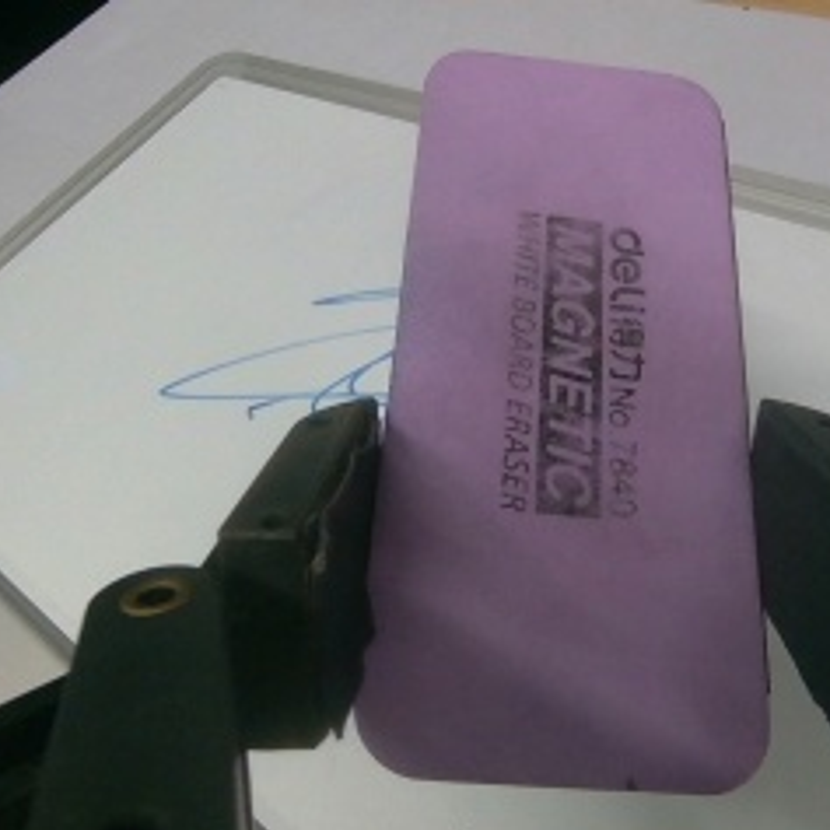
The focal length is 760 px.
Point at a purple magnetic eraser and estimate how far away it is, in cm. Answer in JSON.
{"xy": [565, 656], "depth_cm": 8.6}
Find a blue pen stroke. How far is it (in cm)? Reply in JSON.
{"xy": [362, 341], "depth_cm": 26.3}
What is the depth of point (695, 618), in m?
0.088
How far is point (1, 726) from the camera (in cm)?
6.1
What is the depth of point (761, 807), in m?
0.163
